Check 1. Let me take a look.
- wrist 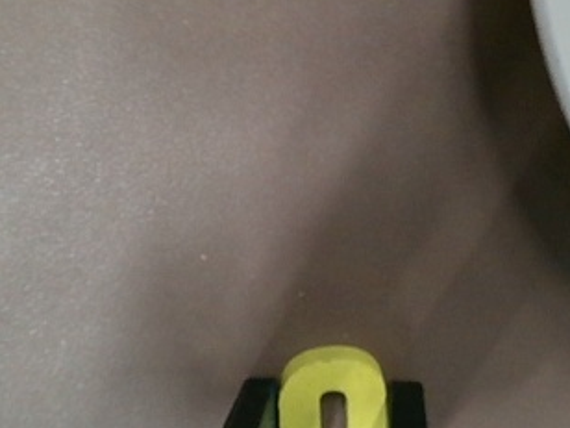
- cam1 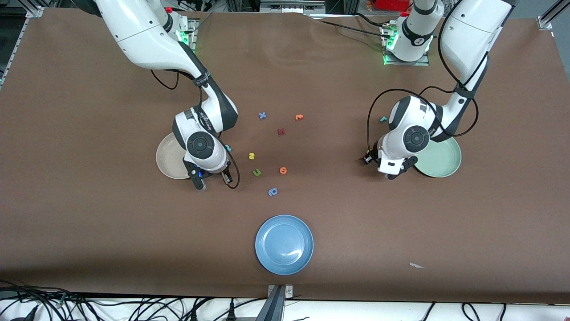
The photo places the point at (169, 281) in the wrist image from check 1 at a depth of 158mm.
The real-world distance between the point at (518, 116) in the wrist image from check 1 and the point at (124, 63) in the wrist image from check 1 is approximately 82mm.
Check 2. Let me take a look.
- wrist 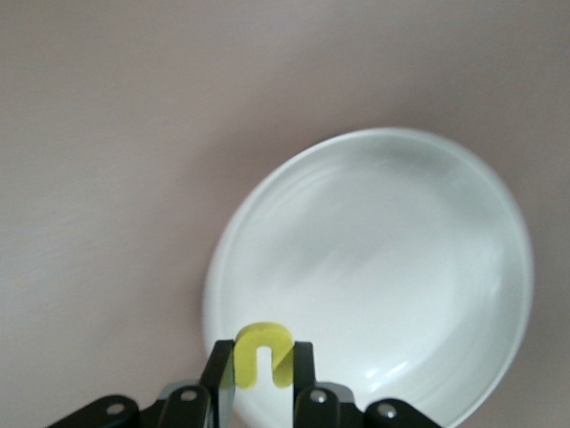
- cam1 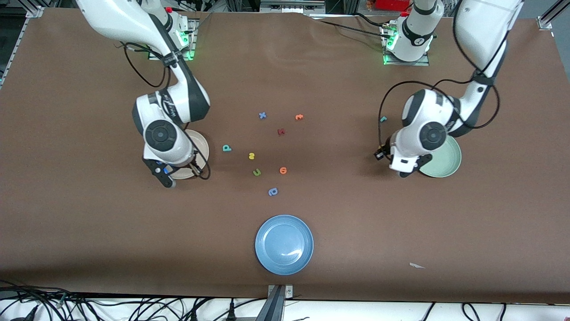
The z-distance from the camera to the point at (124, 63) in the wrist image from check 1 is 149mm.
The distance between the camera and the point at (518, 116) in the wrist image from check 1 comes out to 147mm.
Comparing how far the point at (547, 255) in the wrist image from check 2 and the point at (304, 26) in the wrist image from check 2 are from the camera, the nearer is the point at (304, 26) in the wrist image from check 2.
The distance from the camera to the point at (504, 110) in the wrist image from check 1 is 147mm.
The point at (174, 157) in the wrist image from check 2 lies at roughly 231mm from the camera.
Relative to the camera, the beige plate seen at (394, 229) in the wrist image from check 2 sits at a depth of 252mm.
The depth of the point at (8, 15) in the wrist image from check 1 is 148mm.
